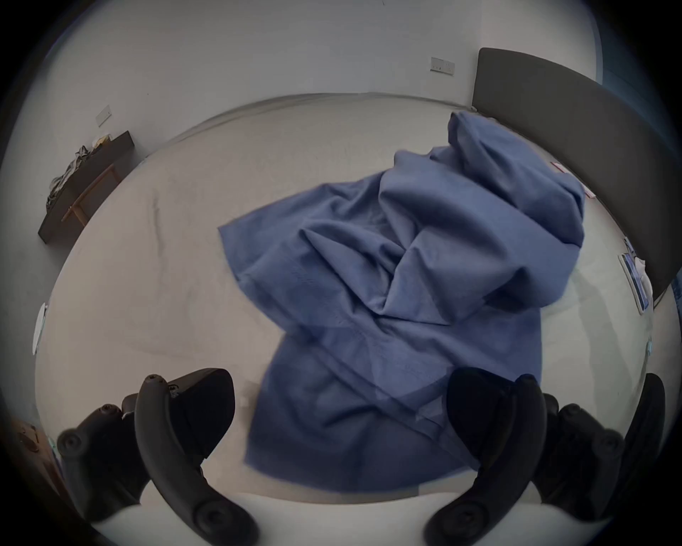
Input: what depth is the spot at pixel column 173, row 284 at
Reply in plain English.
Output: That's 14.1 centimetres.
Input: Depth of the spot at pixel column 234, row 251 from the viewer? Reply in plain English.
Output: Roughly 15.9 centimetres.
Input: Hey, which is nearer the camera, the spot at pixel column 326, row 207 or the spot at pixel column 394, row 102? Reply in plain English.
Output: The spot at pixel column 326, row 207 is the nearer one.
